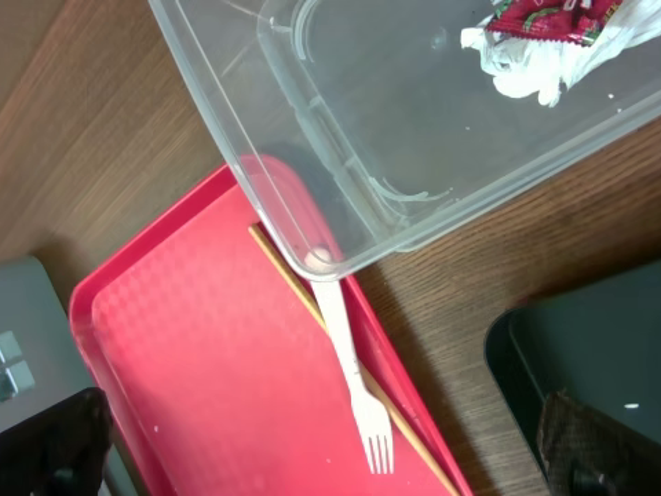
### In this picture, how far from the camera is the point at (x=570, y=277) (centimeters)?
approximately 25.1 centimeters

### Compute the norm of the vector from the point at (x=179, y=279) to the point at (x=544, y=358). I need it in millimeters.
approximately 279 millimeters

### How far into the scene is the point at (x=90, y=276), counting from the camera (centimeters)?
approximately 40.0 centimeters

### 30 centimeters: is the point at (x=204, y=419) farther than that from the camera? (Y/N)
Y

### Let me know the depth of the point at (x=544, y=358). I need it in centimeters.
approximately 26.2 centimeters

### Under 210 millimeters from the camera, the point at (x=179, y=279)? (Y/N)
N

